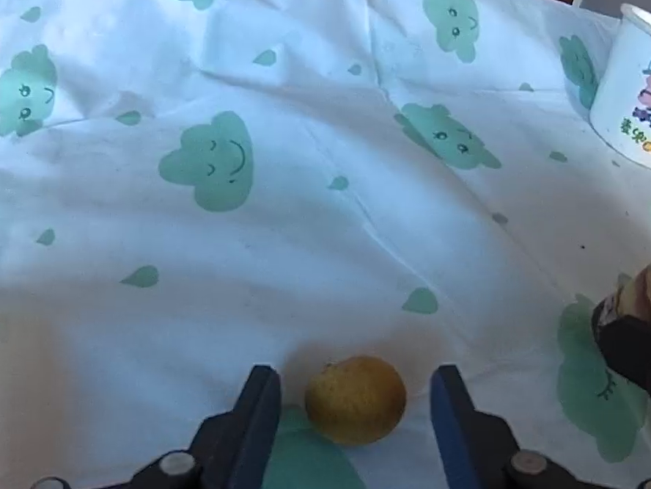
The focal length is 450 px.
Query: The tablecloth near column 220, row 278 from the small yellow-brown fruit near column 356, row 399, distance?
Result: Close to 69 mm.
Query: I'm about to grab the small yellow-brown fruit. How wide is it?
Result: About 27 mm across.
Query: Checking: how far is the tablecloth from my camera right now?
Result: 151 mm or so.
